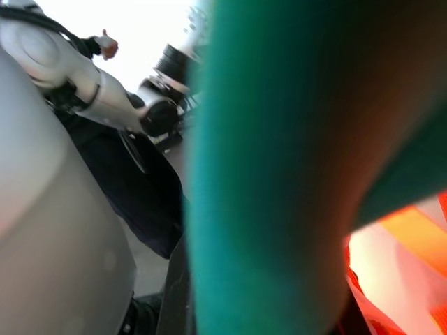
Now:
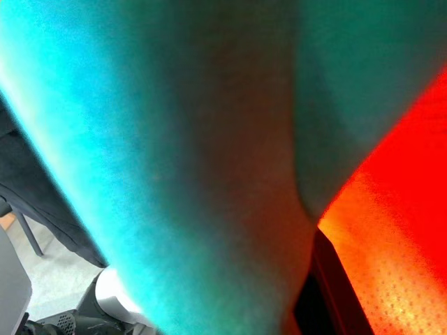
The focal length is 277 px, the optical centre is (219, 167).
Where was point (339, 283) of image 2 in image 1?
on the gripper
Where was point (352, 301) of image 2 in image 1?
on the gripper
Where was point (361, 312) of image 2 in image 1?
on the gripper
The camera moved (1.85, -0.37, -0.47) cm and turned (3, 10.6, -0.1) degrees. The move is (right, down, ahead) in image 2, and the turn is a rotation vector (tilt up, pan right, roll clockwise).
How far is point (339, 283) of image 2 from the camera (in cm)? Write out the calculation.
In image 1: it moves with the camera, so can't triangulate
Depth ~ 6.5 cm
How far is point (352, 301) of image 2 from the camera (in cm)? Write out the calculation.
In image 1: it moves with the camera, so can't triangulate
Depth ~ 6.3 cm
